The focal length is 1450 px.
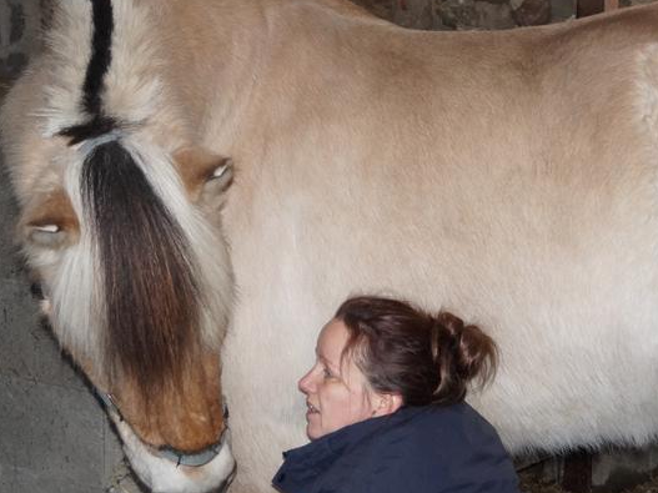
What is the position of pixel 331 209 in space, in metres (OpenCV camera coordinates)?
(0.01, -0.07, 2.87)

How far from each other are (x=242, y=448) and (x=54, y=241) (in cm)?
69

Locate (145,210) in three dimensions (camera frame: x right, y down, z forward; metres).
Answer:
(-0.30, -0.06, 2.37)

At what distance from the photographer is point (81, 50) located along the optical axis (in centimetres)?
266

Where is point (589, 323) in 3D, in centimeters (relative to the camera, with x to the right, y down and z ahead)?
(51, 15, 282)

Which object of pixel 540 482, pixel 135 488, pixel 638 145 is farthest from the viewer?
pixel 540 482

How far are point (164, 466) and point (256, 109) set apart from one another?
0.78 meters

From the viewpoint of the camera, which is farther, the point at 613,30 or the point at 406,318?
the point at 613,30

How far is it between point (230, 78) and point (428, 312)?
2.03ft

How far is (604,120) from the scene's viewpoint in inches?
110

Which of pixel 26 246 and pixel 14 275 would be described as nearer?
pixel 26 246

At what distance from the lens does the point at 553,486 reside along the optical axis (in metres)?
5.00

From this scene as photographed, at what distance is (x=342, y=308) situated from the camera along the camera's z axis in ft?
7.82

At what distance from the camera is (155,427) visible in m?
2.45

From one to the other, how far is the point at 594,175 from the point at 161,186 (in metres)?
0.88

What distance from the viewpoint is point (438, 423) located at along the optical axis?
88.8 inches

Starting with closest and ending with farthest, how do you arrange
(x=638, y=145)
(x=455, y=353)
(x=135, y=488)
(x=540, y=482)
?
(x=455, y=353) → (x=638, y=145) → (x=135, y=488) → (x=540, y=482)

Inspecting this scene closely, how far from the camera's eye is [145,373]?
2410 mm

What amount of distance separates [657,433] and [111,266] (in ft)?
4.17

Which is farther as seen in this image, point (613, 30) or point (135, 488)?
point (135, 488)

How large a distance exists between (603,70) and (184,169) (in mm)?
879

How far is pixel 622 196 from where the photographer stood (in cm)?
277

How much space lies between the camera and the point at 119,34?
8.72 ft
